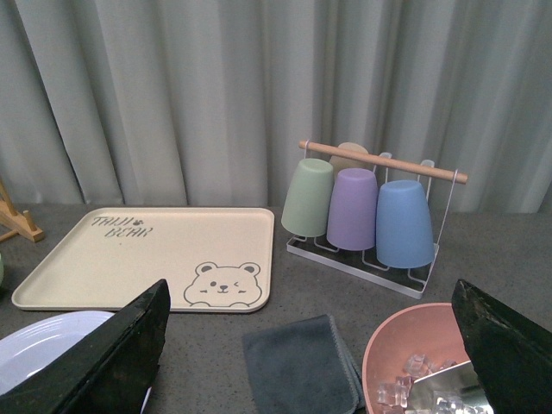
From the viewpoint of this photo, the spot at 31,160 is six hundred ninety-nine millimetres away.
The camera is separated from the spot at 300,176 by five hundred twelve millimetres.
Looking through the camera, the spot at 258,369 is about three hundred ninety-seven millimetres away.
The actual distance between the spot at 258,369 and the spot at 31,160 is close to six hundred thirty-seven millimetres.
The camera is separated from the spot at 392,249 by four hundred sixty-six millimetres.
